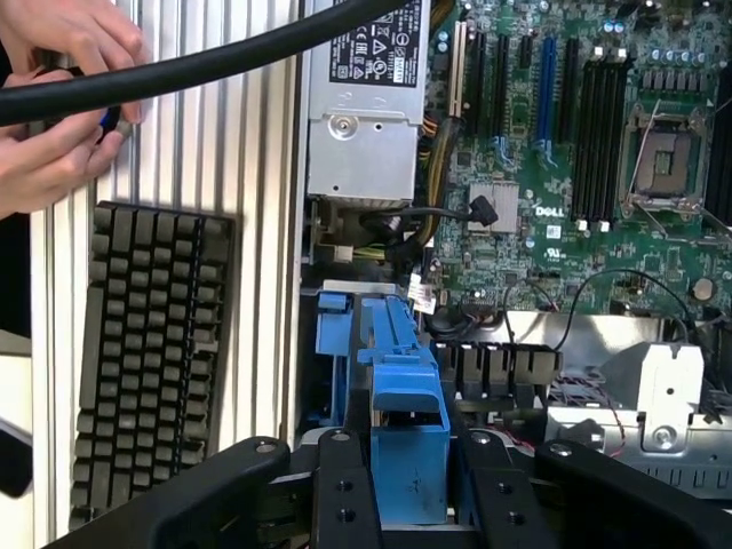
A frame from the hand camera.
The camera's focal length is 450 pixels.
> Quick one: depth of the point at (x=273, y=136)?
16.9 inches
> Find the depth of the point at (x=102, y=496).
16.8 inches
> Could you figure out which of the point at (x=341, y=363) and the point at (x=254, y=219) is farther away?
the point at (x=254, y=219)
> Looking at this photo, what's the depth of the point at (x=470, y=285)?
16.7 inches
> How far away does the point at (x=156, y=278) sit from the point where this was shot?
15.9 inches
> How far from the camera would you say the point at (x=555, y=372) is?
13.9 inches
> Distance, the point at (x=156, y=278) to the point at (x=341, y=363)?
8.0 inches
